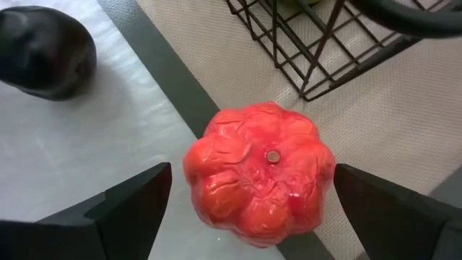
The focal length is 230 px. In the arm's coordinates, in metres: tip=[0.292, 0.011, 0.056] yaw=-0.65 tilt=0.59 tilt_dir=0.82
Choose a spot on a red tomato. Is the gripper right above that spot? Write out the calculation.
Red tomato: pixel (258, 165)
Going straight down, the gripper lands at: (254, 172)
Offset right in the image: about 0.000 m
Offset up in the image: about 0.003 m
Image right, in the arm's axes = (cos(yaw), sin(yaw)) = (cos(-0.65), sin(-0.65)) = (0.796, -0.605)
Image up, in the arm's axes = (-sin(yaw), cos(yaw)) = (0.605, 0.796)
Move = offset right * image right + offset up * image up = 0.000 * (0.796, -0.605) + 0.003 * (0.605, 0.796) = (0.002, 0.002) m
Target = tip + move = (0.292, 0.011) + (0.002, 0.002) = (0.294, 0.013) m
Length of the move = sqrt(0.002^2 + 0.002^2) = 0.003 m
Lined up (within 0.02 m)? 0.003 < 0.02, so yes
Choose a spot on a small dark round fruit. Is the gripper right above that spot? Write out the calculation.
Small dark round fruit: pixel (47, 43)
Going straight down, the gripper lands at: (254, 172)
Offset right in the image: about -0.115 m
Offset up in the image: about 0.072 m
Image right, in the arm's axes = (cos(yaw), sin(yaw)) = (cos(-0.65), sin(-0.65)) = (0.796, -0.605)
Image up, in the arm's axes = (-sin(yaw), cos(yaw)) = (0.605, 0.796)
Move = offset right * image right + offset up * image up = -0.115 * (0.796, -0.605) + 0.072 * (0.605, 0.796) = (-0.048, 0.127) m
Target = tip + move = (0.292, 0.011) + (-0.048, 0.127) = (0.244, 0.138) m
Length of the move = sqrt((-0.048)^2 + 0.127^2) = 0.136 m
Lined up (within 0.02 m)? 0.136 >= 0.02, so no
